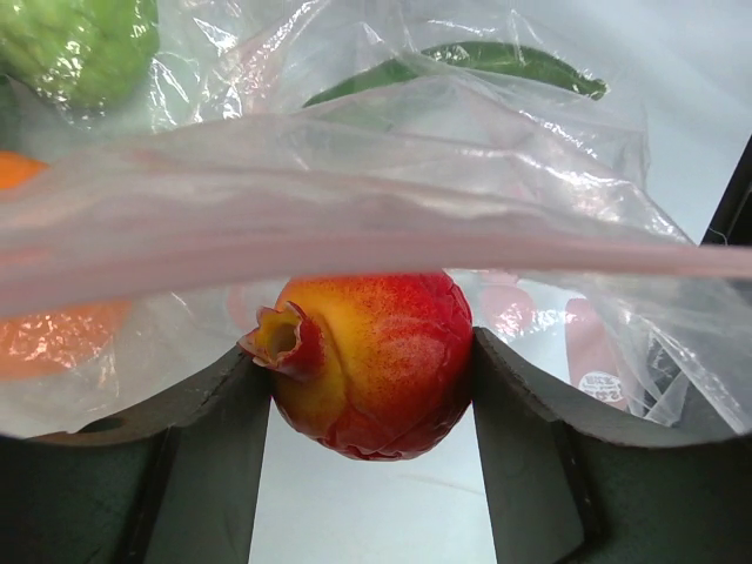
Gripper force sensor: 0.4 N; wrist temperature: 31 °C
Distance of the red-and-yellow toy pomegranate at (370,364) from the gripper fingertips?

Roughly 38 millimeters

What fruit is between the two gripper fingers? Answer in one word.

Pomegranate

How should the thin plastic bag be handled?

Move it gently and slowly so it doesn't tear or snag on the gripper.

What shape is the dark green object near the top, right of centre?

Long, thin and slightly curved

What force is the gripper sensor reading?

0.4 N

